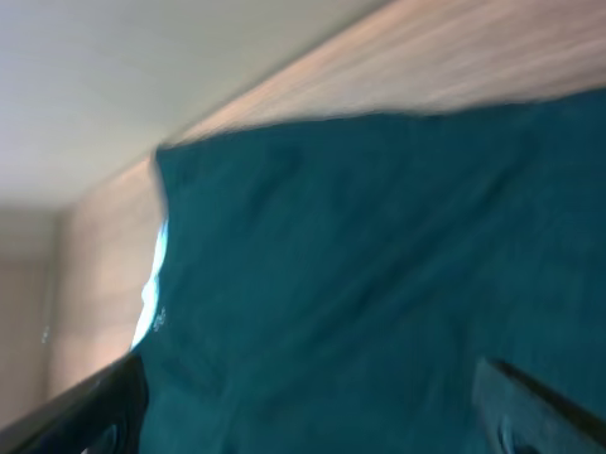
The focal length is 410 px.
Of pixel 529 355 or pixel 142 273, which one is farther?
pixel 142 273

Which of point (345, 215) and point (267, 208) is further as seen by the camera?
point (267, 208)

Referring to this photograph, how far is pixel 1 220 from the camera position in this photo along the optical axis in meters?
0.935

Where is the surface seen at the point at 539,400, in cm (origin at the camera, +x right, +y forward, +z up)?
(4.1, 6.9, -3.0)

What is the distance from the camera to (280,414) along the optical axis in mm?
336

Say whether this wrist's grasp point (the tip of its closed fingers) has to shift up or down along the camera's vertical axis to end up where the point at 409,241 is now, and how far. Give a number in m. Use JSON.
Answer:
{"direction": "up", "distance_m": 0.025}

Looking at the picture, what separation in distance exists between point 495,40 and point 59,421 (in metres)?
0.277

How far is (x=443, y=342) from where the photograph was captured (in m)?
0.252

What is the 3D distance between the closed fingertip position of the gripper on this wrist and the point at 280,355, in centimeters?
26.4

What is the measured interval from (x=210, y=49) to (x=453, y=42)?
20.3 centimetres

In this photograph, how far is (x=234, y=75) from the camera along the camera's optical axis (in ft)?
1.303

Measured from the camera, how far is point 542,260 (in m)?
0.215

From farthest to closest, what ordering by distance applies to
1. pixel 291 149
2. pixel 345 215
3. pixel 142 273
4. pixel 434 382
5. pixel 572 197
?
pixel 142 273 > pixel 291 149 > pixel 345 215 > pixel 434 382 > pixel 572 197

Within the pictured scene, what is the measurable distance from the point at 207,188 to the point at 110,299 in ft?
1.100

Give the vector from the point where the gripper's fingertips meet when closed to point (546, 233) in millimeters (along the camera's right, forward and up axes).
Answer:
(128, 120, 31)

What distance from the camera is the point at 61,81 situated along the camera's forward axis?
15.38 inches

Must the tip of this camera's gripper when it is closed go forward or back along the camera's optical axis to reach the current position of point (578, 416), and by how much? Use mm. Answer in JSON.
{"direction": "back", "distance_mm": 32}

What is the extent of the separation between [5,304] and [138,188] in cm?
55.8

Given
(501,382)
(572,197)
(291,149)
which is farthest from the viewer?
(291,149)

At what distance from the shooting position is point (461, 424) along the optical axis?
9.43 inches

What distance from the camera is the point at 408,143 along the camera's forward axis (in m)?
0.284

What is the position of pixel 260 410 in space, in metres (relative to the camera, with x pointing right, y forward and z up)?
(-0.036, 0.351, -0.157)

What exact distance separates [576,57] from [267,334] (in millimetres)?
298

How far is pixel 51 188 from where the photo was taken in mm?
760

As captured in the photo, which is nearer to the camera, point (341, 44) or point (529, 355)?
point (529, 355)

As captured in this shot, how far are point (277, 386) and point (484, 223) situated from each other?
0.702 feet

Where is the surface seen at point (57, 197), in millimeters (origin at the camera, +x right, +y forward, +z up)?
(-484, 825, 59)
